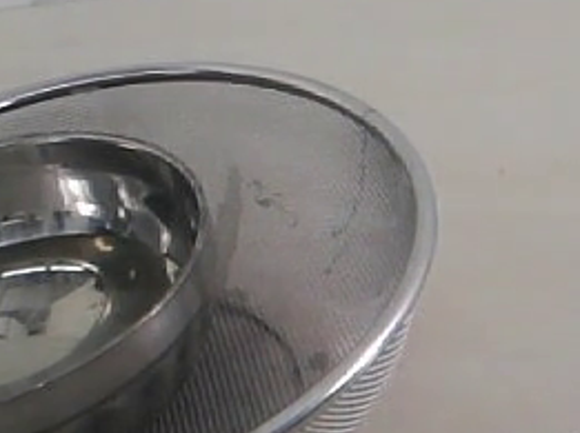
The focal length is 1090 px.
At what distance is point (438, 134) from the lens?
50.4 cm

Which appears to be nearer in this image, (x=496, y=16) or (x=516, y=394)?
(x=516, y=394)

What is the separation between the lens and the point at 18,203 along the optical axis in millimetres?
407

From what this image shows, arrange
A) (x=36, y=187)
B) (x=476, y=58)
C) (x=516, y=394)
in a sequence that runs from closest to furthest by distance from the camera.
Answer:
(x=516, y=394) → (x=36, y=187) → (x=476, y=58)

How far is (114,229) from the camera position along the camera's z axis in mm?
395

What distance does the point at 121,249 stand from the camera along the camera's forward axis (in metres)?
0.390

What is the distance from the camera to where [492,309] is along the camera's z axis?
396 mm

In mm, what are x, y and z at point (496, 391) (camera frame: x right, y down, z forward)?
(69, 59, 362)

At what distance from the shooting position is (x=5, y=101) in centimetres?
42.1

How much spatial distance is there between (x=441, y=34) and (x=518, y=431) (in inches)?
11.67

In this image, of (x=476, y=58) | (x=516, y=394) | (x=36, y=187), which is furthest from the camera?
(x=476, y=58)

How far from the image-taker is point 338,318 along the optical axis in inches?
15.14

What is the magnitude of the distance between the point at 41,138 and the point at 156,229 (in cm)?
5.6

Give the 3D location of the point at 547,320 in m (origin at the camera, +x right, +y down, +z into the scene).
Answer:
(0.092, 0.038, 0.386)

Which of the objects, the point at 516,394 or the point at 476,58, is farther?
the point at 476,58

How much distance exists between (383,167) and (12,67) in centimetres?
33.2

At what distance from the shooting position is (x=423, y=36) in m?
0.590

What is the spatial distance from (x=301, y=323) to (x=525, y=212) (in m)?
0.111

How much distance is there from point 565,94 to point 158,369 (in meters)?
0.269

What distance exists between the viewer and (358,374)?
0.274 m

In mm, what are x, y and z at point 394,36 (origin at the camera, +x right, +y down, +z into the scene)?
(57, -98, 596)

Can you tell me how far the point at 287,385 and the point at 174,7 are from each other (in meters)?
0.352
